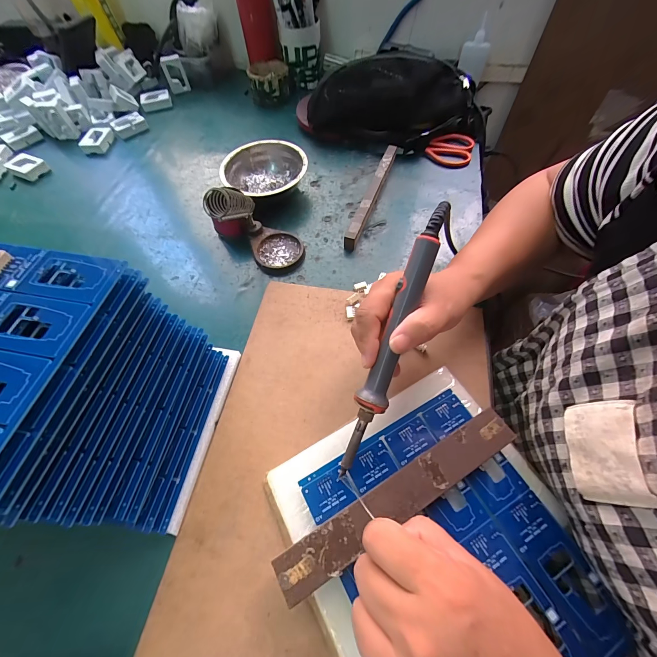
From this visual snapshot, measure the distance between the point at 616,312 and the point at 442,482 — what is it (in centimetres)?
16.9

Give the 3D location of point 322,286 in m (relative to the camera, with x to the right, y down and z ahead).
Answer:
(-0.008, -0.053, 0.377)

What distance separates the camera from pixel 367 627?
152mm

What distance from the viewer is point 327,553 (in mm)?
211

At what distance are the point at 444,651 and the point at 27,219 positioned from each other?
68.6 centimetres

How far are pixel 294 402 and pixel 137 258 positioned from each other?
31.2cm

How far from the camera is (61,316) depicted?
0.196 metres

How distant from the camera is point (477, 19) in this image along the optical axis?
471 mm

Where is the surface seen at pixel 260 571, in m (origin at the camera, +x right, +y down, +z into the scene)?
(-0.055, 0.196, 0.237)

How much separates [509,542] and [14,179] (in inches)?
32.92

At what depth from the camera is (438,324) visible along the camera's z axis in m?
0.208

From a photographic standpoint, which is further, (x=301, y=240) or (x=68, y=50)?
(x=68, y=50)

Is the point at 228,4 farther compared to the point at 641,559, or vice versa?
the point at 228,4

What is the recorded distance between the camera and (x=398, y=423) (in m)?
0.268

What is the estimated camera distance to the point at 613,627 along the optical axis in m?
0.194

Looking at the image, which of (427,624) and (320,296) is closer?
(427,624)

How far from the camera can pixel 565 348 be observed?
220 millimetres

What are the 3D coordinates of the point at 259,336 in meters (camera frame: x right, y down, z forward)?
(-0.080, 0.009, 0.343)

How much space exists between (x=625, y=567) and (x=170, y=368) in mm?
338

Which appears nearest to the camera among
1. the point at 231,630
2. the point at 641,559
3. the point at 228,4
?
the point at 641,559

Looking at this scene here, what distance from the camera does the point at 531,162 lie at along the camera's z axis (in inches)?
25.79

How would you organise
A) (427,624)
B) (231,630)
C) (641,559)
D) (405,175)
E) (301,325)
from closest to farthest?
(427,624)
(641,559)
(231,630)
(301,325)
(405,175)

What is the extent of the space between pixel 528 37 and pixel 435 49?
15.8 centimetres
